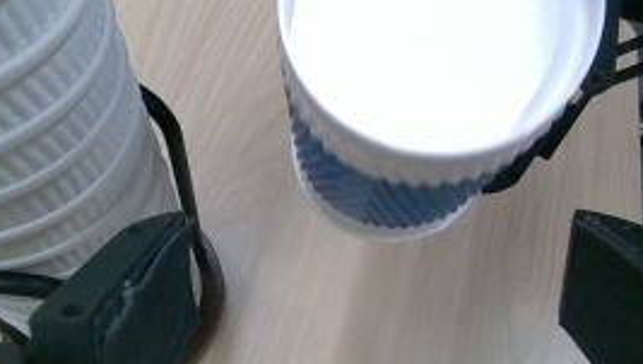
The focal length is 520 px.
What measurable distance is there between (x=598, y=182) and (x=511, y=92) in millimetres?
297

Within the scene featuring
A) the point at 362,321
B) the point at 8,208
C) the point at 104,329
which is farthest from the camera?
the point at 362,321

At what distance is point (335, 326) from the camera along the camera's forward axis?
0.275 metres

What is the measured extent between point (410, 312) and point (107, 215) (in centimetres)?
18.4

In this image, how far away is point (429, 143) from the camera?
3.60 inches

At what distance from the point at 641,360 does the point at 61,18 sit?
0.119 meters

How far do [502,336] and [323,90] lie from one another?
232 millimetres

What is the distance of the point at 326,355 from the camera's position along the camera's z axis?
0.266m

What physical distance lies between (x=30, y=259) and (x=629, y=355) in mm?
140

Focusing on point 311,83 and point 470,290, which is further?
point 470,290

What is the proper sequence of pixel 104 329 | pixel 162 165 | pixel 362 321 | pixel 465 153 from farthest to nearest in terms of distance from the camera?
1. pixel 362 321
2. pixel 162 165
3. pixel 465 153
4. pixel 104 329

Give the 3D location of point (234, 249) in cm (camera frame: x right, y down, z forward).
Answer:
(-4.9, 3.8, 29.4)

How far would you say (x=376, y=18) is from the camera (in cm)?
9.9

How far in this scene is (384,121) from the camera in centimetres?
9.4

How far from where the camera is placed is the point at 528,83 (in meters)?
0.095

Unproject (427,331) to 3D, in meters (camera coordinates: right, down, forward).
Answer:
(0.057, 0.081, 0.278)

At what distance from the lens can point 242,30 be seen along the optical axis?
0.397m

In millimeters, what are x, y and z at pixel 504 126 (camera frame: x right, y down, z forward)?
(33, -10, 93)

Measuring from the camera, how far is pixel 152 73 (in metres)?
0.364

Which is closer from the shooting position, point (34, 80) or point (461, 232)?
point (34, 80)

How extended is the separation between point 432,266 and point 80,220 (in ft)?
0.686

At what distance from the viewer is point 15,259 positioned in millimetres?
139

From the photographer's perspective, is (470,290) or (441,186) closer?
(441,186)
